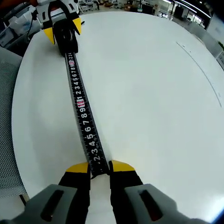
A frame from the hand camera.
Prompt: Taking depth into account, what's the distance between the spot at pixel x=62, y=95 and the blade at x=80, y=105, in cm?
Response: 4.6 cm.

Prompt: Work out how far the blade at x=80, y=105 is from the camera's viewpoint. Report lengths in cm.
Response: 13.9 cm.

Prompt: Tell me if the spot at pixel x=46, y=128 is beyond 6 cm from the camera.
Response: Yes.

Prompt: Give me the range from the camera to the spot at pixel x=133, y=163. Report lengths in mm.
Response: 126 mm.

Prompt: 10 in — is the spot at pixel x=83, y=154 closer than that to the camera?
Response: Yes.

